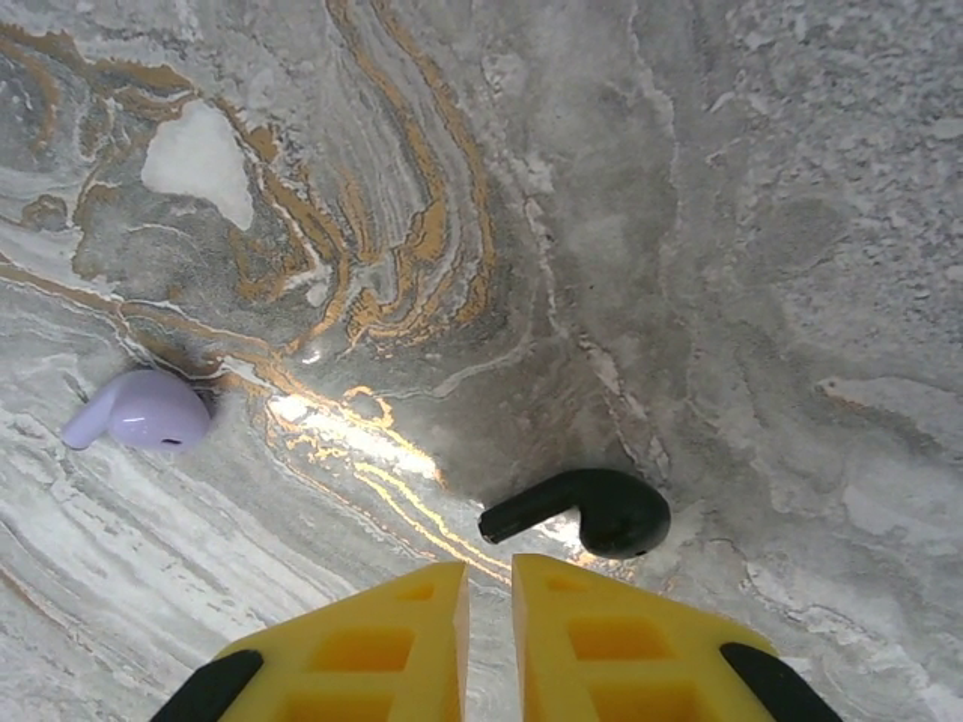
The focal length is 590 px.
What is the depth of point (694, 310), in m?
0.093
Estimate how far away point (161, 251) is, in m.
0.106
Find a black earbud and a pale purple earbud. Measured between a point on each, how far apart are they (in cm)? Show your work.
Black earbud: at (626, 518), depth ≈ 10.0 cm
Pale purple earbud: at (148, 409), depth ≈ 10.3 cm
Offset in the image plane ≈ 8.6 cm
Depth offset = 10.3 - 10.0 = 0.3 cm
Total distance = √(offset in the image plane² + depth offset²) = √(8.6² + 0.3²) = 8.6 cm
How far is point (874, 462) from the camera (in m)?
0.096
